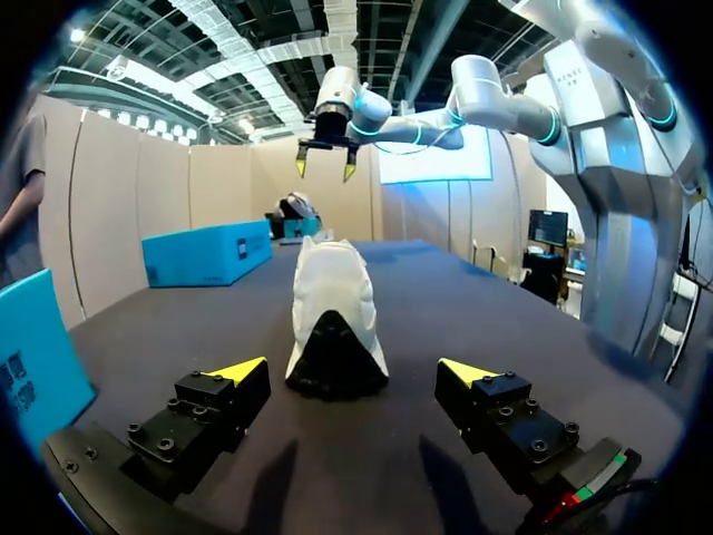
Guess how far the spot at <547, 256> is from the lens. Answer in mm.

approximately 1780 mm

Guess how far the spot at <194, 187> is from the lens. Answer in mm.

approximately 2074 mm

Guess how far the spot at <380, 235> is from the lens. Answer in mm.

approximately 2461 mm

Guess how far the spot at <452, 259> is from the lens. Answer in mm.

approximately 699 mm

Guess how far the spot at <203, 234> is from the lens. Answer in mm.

approximately 460 mm

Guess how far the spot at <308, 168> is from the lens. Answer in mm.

approximately 2428 mm

